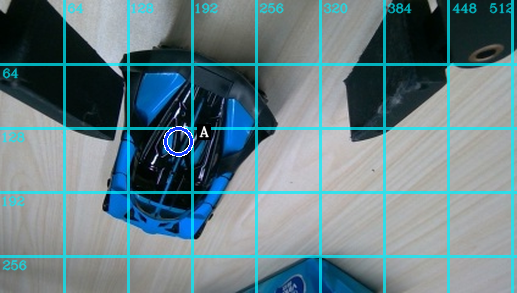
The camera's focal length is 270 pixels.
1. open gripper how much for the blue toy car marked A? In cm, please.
6.6 centimetres
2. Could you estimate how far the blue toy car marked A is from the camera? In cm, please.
12.8 centimetres
